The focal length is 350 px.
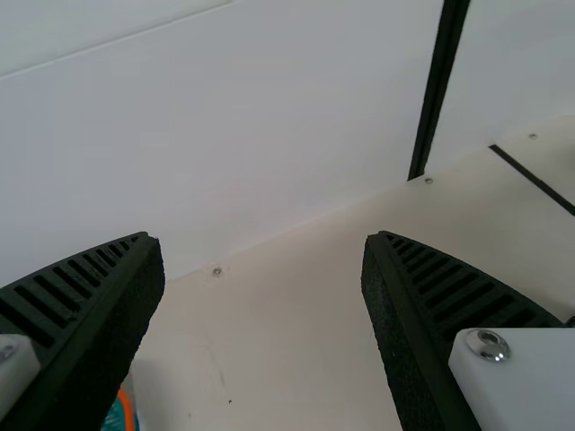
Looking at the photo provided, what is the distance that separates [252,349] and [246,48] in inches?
16.21

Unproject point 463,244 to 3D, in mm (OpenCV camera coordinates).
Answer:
(295, 58, 585)

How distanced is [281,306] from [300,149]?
248mm

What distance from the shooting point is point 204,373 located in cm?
51.0

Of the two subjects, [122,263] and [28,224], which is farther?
[28,224]

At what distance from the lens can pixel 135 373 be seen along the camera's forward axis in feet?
1.715

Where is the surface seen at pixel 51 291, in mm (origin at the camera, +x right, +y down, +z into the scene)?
(-59, 20, 86)

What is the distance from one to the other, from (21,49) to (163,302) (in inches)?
16.05

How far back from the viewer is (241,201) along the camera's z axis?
1.777 ft

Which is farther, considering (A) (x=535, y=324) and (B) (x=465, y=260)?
(B) (x=465, y=260)

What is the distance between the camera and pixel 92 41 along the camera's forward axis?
0.323 metres

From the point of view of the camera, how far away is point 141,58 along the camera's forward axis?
0.348 meters

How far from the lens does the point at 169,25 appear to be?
33.7 centimetres

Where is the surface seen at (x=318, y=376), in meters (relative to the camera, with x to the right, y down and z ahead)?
(0.044, 0.235, 0.491)

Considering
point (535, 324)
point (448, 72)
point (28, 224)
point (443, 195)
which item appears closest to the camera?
point (535, 324)

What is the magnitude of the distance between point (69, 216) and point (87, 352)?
442 millimetres

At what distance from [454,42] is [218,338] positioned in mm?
552

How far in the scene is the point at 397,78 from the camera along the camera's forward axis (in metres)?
0.494

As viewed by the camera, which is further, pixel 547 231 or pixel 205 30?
pixel 547 231

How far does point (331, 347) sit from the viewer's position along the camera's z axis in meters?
0.513

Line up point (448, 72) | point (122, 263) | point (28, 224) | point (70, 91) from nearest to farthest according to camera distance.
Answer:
1. point (122, 263)
2. point (70, 91)
3. point (28, 224)
4. point (448, 72)

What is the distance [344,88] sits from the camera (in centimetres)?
47.1

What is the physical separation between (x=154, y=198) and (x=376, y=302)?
42.8cm
